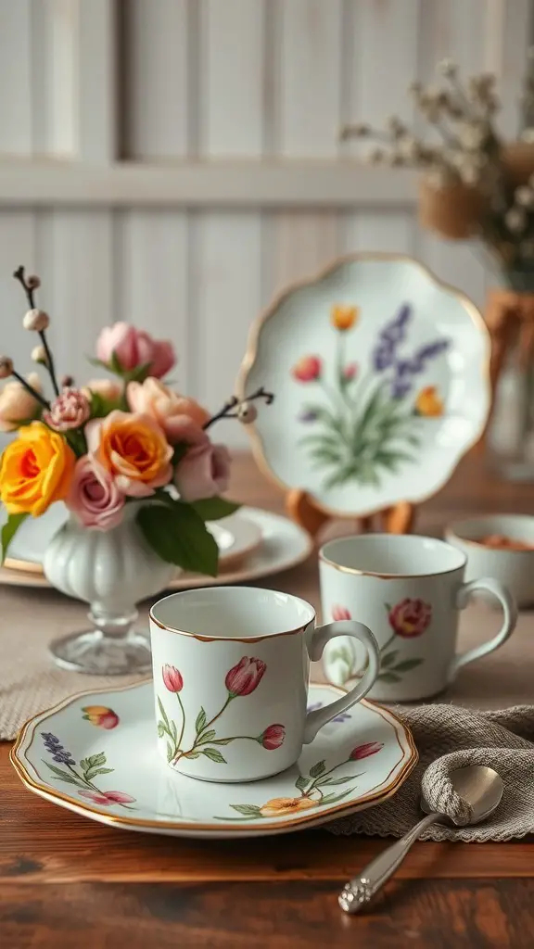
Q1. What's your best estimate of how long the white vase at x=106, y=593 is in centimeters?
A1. 10.2 cm.

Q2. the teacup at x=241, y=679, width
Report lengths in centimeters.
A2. 11.4 cm.

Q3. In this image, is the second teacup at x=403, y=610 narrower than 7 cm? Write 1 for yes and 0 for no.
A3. 0

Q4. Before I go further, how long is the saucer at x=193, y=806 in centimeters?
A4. 19.9 cm.

